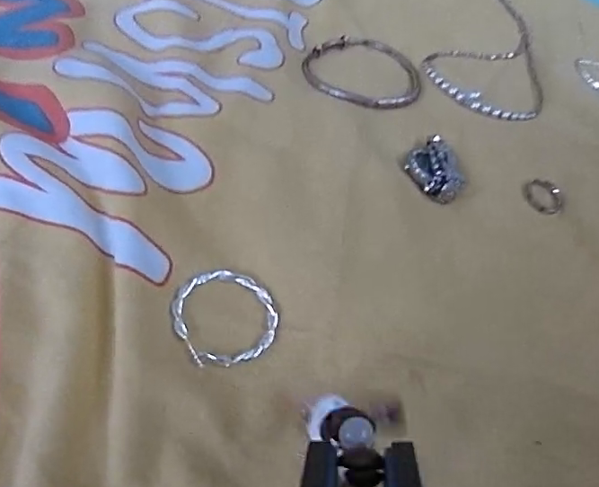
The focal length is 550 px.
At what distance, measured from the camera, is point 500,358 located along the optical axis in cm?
20.1

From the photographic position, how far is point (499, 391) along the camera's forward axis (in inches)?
7.56

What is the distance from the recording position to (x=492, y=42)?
13.79 inches

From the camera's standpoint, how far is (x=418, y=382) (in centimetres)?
19.1

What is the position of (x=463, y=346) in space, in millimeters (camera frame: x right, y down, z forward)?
(63, 39, 203)

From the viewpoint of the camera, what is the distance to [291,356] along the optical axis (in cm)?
19.3

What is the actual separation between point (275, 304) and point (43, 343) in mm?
88

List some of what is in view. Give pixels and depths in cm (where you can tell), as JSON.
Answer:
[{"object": "twisted silver bracelet", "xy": [224, 318]}, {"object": "dark charm", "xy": [435, 169], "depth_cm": 26.5}, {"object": "silver chain", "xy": [486, 85]}, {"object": "thin gold bangle", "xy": [361, 84]}]

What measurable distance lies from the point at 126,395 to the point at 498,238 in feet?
0.567

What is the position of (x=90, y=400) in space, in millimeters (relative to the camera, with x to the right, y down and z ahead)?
(-72, 51, 173)

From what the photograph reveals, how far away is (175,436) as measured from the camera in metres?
0.170

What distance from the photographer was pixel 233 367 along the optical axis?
0.617 feet

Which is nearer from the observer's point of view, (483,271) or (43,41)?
(483,271)

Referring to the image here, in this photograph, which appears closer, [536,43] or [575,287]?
[575,287]

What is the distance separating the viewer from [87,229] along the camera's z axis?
0.690ft

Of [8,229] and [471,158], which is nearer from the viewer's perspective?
[8,229]

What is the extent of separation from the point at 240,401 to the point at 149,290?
0.177 feet

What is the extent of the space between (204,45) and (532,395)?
0.249m
